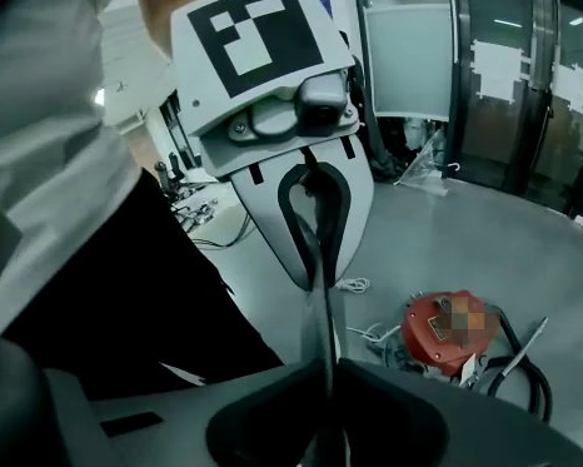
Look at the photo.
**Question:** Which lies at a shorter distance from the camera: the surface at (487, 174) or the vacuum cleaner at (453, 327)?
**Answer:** the vacuum cleaner at (453, 327)

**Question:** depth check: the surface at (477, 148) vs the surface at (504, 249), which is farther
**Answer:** the surface at (477, 148)

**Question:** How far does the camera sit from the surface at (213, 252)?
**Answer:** roughly 1.722 m

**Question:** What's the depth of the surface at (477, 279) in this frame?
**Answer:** roughly 0.761 m

